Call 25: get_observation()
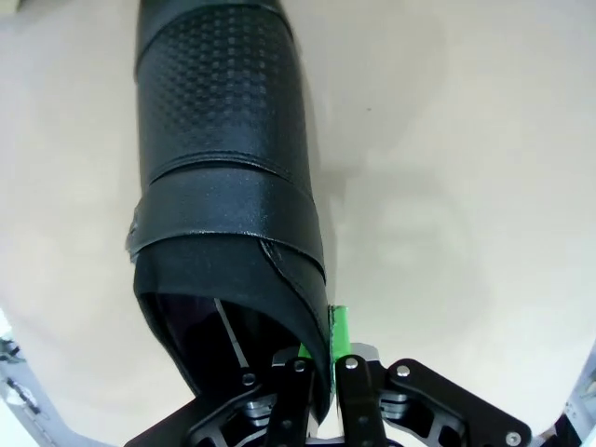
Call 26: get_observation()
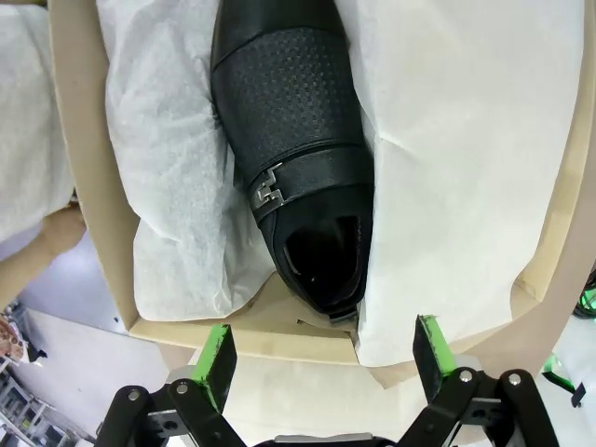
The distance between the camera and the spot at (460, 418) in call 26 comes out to 3.4 inches.
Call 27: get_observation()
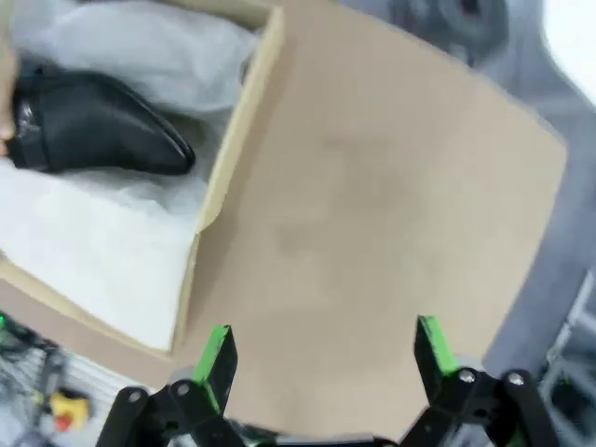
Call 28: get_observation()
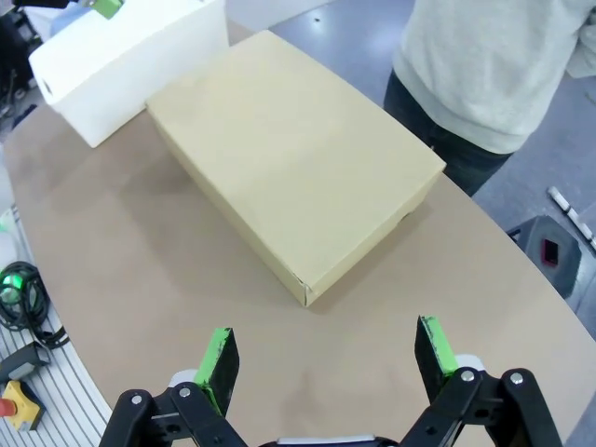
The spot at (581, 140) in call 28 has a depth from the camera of 61.7 inches.
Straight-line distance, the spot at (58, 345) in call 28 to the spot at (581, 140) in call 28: 105.3 inches.
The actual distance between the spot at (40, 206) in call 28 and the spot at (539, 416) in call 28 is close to 27.3 inches.
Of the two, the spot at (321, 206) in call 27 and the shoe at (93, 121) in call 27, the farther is the spot at (321, 206) in call 27.
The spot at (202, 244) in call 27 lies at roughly 16.1 inches from the camera.
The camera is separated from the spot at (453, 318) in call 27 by 17.8 inches.
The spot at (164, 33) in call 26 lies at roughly 7.4 inches from the camera.
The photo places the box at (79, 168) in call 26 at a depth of 8.3 inches.
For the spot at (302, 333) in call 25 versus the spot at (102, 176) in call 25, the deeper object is the spot at (102, 176) in call 25.
